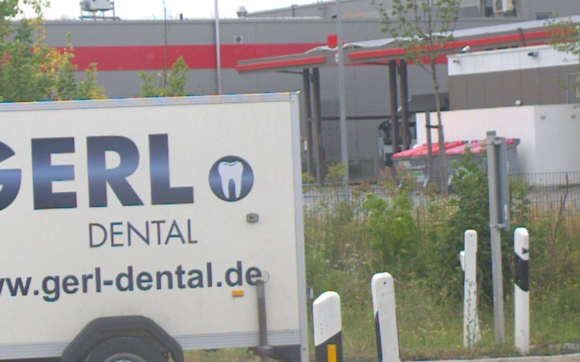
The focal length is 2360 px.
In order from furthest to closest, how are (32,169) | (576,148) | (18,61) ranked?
1. (576,148)
2. (18,61)
3. (32,169)

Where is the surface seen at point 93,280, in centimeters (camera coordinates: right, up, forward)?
(-124, -62, 1483)

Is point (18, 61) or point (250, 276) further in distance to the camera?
point (18, 61)

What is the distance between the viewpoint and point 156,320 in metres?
14.8

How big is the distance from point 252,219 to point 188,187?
455 mm

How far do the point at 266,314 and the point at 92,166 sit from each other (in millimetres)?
1449

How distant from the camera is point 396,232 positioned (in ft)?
107

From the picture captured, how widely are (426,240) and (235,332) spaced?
17579 mm

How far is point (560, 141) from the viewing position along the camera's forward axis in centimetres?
6584

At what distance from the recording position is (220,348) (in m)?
14.9

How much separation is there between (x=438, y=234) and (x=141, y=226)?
17996 millimetres

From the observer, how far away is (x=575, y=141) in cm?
6621

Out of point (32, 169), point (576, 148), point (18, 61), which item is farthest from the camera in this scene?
point (576, 148)

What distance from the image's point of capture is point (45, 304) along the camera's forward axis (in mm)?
14786

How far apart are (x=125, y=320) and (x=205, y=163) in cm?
111

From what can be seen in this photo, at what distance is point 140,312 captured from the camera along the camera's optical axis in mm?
14879

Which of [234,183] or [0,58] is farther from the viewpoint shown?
[0,58]

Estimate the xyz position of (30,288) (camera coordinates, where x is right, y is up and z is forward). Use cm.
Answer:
(-162, -67, 1475)

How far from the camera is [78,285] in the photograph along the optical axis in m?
14.8

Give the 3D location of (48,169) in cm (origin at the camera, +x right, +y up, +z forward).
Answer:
(-151, 7, 1477)

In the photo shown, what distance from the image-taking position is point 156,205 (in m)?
14.9

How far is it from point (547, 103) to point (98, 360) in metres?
51.3

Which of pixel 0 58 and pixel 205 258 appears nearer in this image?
pixel 205 258
